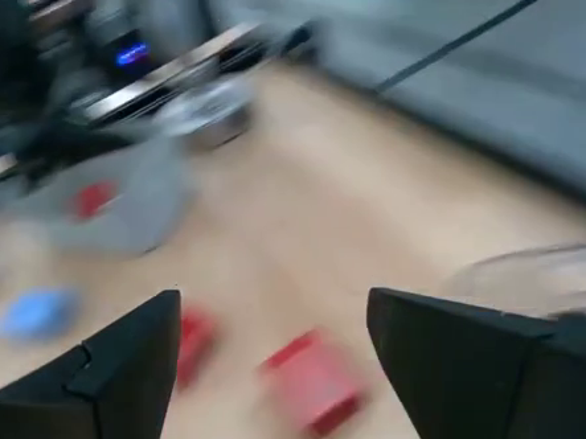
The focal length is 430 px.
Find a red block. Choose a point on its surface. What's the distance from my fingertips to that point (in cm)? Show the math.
Where the fingertips would meet: at (280, 311), depth ≈ 10.9 cm
Red block: at (318, 390), depth ≈ 27.2 cm
Forward = object depth − fingertip depth = 27.2 − 10.9 = 16.3 cm
Right of the fingertips ≈ 4.0 cm
Down from the fingertips ≈ 7.9 cm
Total distance = √(forward² + right² + down²) = √(16.3² + 4.0² + 7.9²) = 18.5 cm
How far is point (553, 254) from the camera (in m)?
0.308
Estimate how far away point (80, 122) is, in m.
0.363
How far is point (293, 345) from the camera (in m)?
0.300
